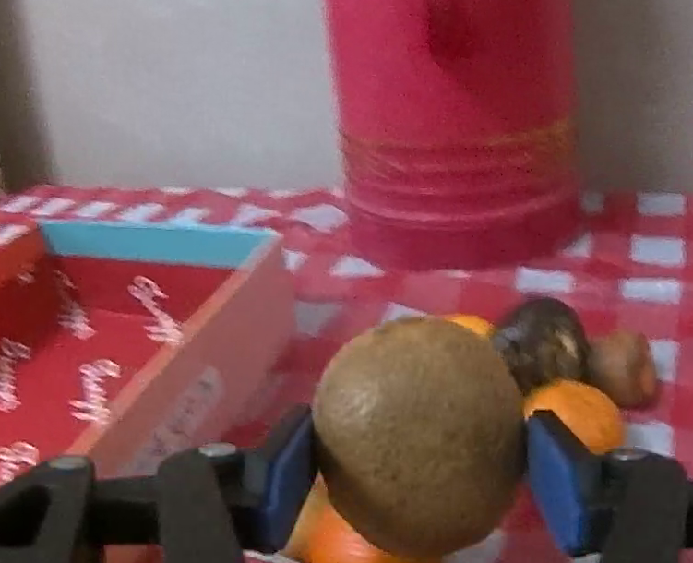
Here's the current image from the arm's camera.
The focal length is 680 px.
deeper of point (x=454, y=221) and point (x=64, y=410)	point (x=454, y=221)
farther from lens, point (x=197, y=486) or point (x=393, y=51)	point (x=393, y=51)
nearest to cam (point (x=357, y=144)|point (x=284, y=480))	point (x=284, y=480)
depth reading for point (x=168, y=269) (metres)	0.36
